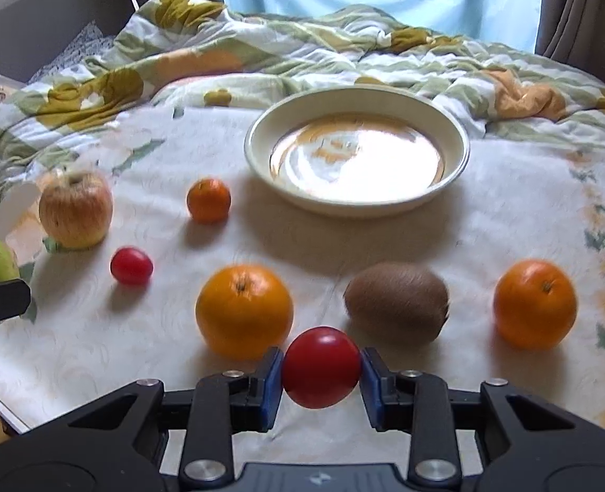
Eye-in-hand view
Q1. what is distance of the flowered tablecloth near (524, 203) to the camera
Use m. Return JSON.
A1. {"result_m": 0.301}

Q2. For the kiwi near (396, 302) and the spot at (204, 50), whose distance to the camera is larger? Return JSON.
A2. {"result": "spot at (204, 50)"}

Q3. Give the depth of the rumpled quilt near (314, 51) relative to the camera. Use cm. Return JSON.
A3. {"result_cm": 91.4}

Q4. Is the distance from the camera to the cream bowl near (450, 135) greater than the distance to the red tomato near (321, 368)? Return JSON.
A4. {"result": true}

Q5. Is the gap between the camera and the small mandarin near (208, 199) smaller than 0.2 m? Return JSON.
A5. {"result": false}

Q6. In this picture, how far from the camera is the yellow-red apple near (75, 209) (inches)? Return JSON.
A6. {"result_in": 10.9}

